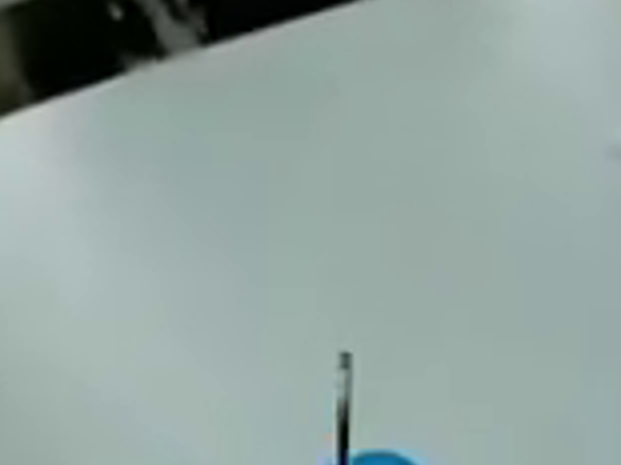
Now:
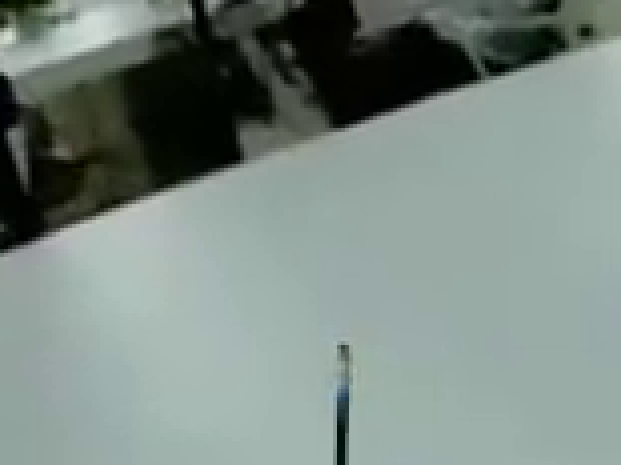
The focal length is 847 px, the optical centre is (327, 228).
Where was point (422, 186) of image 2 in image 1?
[282, 97]
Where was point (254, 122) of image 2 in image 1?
[143, 59]
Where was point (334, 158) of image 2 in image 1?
[211, 71]
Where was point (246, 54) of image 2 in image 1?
out of view
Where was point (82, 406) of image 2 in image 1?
out of view
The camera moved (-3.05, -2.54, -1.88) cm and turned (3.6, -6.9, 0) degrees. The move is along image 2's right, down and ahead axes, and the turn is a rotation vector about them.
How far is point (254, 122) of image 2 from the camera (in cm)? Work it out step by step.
Match in image 1: (143, 59)
Lens distortion: small
Without the rotation = (143, 59) rotated by (-3.6, 6.9, 0) degrees = (249, 116)
Disparity in y = 116 - 122 = -6 px, too small to triangulate
Depth by eye ~ 231.9 cm
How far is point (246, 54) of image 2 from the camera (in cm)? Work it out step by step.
Match in image 1: out of view, so can't triangulate
Depth by eye ~ 220.3 cm
